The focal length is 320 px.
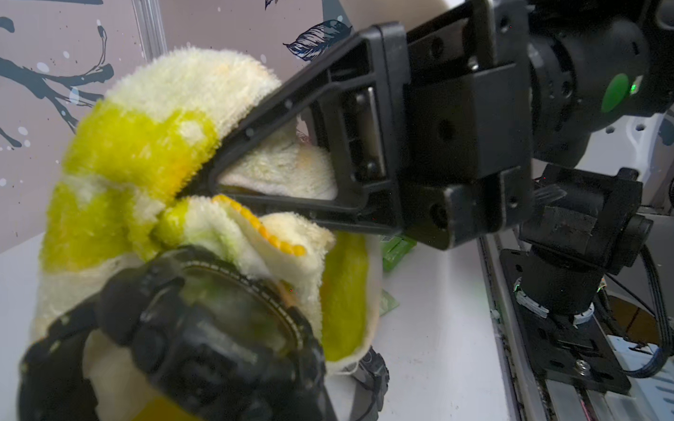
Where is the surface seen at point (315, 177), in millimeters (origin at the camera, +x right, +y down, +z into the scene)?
(-9, -12, 123)

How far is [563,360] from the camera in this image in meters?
0.32

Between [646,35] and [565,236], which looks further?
[565,236]

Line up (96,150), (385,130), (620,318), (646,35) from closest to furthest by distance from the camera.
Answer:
(96,150)
(385,130)
(646,35)
(620,318)

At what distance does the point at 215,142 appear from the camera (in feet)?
0.31

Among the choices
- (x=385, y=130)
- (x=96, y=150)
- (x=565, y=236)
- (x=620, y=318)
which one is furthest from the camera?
(x=620, y=318)

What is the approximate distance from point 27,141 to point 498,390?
765 millimetres

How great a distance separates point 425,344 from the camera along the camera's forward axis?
1.120ft

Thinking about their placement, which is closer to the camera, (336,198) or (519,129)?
(519,129)

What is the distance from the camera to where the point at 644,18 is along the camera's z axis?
0.15 meters

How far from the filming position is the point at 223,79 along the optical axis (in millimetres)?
97

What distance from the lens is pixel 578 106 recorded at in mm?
144

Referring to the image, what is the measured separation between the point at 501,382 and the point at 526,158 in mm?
281

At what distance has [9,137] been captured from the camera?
0.47 meters

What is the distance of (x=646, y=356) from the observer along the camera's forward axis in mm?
347

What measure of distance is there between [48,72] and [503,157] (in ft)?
2.45

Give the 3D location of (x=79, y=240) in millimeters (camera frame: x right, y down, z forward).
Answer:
(-78, 9, 87)

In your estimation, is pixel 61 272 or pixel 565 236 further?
pixel 565 236

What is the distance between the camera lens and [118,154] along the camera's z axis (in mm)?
83

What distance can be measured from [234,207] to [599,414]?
35.2 centimetres

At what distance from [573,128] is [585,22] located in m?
0.04

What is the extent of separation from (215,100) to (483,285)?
422 mm

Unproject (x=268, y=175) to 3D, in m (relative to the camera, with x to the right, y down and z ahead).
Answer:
(-0.024, -0.011, 0.109)
